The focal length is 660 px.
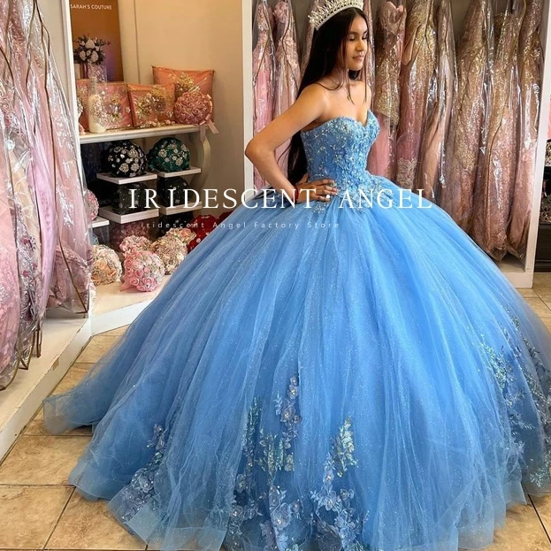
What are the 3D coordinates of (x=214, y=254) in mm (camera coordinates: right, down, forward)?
(-193, -68, 2116)

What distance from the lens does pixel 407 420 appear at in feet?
5.44

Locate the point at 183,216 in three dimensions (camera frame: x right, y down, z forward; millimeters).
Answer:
(-544, -352, 3939)

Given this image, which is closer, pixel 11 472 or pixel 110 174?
pixel 11 472

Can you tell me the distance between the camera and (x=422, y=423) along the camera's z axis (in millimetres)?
1655

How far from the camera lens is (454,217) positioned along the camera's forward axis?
350 cm

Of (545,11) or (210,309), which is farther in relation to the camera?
(545,11)

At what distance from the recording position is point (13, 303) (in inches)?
87.6

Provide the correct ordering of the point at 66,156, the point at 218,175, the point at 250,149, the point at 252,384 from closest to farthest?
the point at 252,384 < the point at 250,149 < the point at 66,156 < the point at 218,175

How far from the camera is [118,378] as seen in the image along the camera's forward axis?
2.28m

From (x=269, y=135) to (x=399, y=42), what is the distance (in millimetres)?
1602

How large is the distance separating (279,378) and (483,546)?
0.68 meters

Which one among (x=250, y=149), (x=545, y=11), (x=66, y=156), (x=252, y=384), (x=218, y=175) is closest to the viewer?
(x=252, y=384)

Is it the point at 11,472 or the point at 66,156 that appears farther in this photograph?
the point at 66,156

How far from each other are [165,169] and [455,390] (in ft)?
8.03

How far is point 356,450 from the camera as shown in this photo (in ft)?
5.46

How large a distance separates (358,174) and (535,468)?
3.35 ft

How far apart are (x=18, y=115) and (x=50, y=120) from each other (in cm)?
20

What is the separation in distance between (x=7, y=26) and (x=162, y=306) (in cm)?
116

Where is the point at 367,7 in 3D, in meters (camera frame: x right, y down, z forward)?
(0.46, -1.33, 3.24)

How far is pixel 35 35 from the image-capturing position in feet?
8.30

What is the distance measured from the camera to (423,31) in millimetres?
3275

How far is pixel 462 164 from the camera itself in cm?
342
